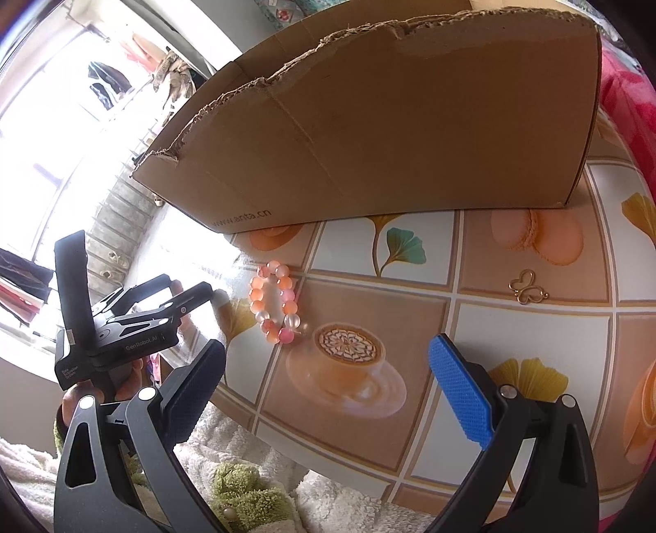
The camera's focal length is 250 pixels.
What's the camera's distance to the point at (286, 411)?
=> 5.3 in
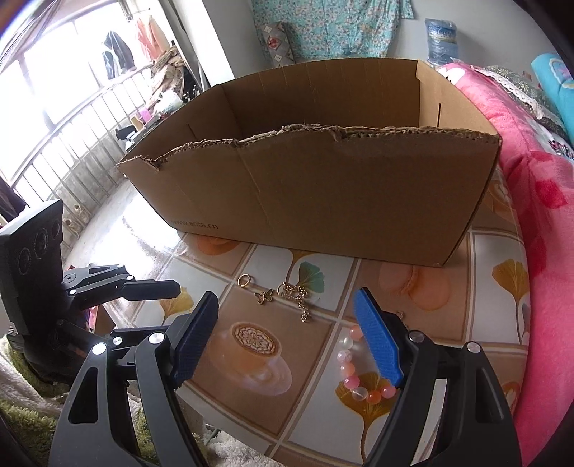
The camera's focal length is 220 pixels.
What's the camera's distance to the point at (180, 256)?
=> 9.0 in
